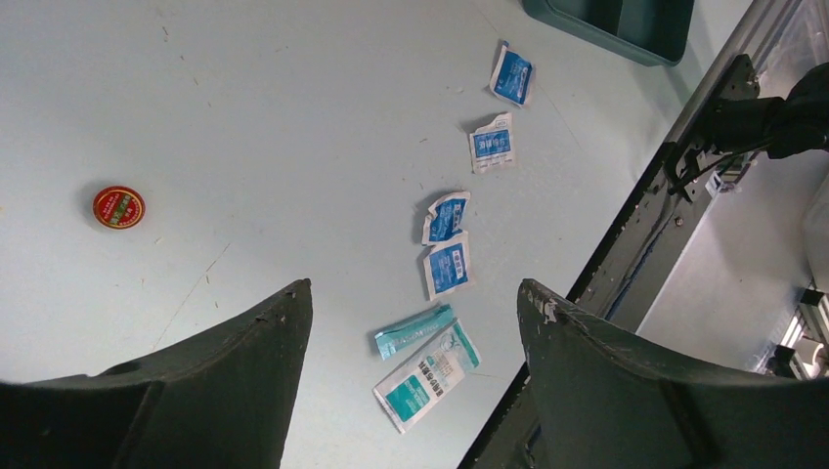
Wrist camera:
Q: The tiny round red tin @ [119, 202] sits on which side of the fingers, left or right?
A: Left, as far as I can tell.
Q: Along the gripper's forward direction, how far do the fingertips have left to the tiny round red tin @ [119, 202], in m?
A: Roughly 0.094 m ahead of the tips.
